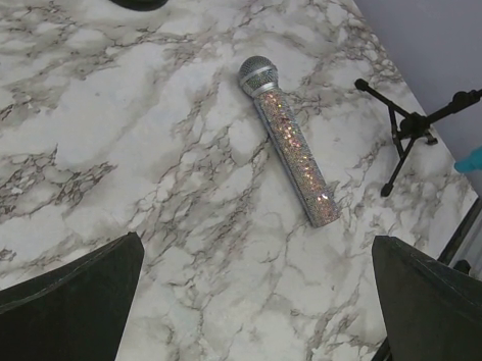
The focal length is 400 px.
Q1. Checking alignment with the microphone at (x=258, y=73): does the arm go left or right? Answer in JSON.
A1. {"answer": "left"}

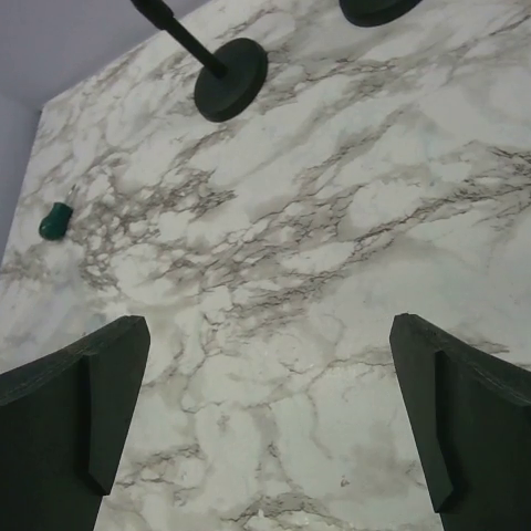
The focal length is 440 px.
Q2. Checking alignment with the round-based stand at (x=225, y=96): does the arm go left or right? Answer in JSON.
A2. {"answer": "left"}

